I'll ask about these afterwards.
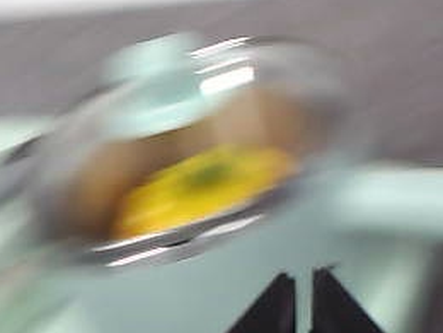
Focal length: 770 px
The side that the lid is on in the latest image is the left.
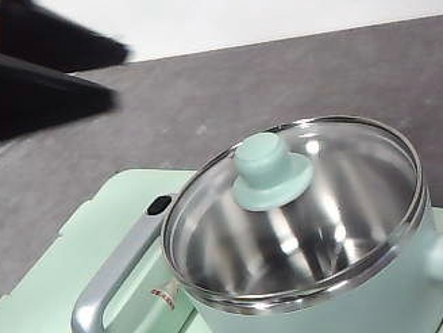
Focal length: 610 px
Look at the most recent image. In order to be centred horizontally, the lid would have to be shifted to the left.
